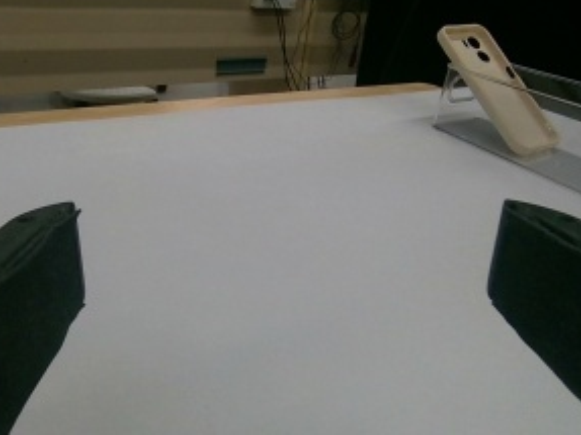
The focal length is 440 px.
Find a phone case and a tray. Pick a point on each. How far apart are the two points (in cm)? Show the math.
Phone case: pixel (499, 88), depth ≈ 46.5 cm
Tray: pixel (577, 164), depth ≈ 44.0 cm
Offset across the image ≈ 10.6 cm
Depth offset = 46.5 − 44.0 = 2.5 cm
Straight-line distance = √(offset across the image² + depth offset²) = √(10.6² + 2.5²) = 10.9 cm
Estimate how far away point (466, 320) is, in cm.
23.9
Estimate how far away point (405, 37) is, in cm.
151.4
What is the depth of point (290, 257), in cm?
27.5
